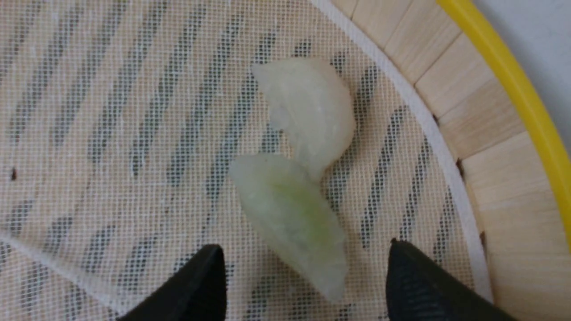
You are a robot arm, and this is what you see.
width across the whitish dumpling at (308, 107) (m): 0.03
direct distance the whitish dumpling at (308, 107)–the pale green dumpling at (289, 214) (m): 0.04
